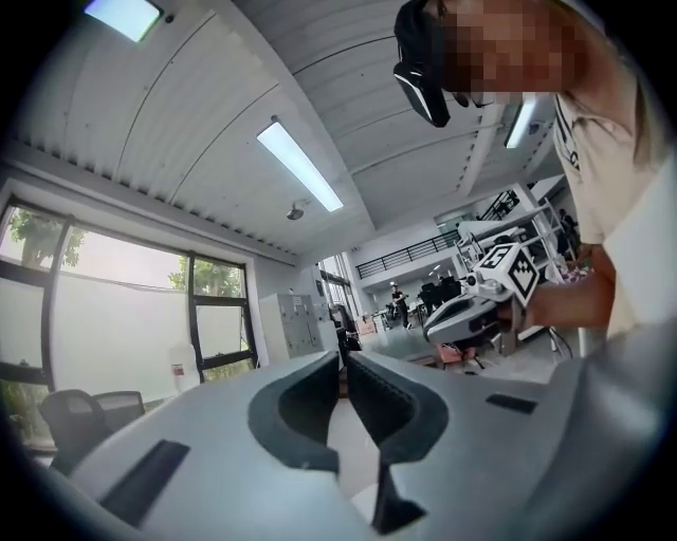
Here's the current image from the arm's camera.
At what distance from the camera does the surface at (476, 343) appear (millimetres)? About 208 millimetres.
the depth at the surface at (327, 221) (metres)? About 2.74 metres.
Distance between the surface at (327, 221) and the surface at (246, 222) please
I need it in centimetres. About 133 centimetres.
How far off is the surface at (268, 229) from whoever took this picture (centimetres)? About 249 centimetres.
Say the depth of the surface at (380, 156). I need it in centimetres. About 165 centimetres.
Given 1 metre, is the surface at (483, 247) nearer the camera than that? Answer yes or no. No.
